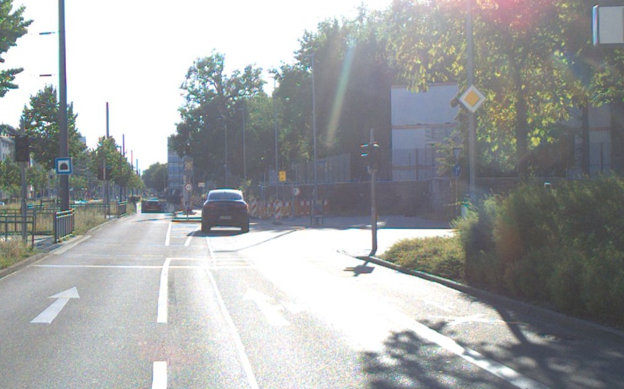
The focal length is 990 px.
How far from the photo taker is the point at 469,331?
11855mm

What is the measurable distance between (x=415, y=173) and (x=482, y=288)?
5623 cm

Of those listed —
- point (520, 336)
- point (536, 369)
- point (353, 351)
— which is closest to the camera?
point (536, 369)

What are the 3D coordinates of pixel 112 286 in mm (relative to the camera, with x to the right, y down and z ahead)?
(-3440, 1520, 16993)

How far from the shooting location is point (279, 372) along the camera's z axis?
28.9 ft

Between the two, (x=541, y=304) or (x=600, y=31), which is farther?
(x=541, y=304)

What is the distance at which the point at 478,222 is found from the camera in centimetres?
1815

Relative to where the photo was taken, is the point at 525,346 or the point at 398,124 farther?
the point at 398,124

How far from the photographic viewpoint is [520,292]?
15661 mm

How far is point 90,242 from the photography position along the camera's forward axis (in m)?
32.3

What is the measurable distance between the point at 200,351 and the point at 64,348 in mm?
1389

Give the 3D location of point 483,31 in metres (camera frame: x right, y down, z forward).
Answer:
(3.76, -3.45, 22.25)

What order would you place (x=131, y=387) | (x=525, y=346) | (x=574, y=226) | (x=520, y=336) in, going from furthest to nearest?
1. (x=574, y=226)
2. (x=520, y=336)
3. (x=525, y=346)
4. (x=131, y=387)

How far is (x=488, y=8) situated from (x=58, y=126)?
26534 mm

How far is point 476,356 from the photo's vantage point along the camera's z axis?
32.7 ft

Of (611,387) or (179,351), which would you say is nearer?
(611,387)

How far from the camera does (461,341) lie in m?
11.0

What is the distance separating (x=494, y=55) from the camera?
23406 mm

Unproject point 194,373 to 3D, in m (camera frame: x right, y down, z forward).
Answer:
(-1.03, 1.49, 8.60)

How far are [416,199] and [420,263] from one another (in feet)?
145

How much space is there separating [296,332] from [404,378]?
3.02m

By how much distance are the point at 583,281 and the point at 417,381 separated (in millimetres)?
5120

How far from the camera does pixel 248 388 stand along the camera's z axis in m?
8.05
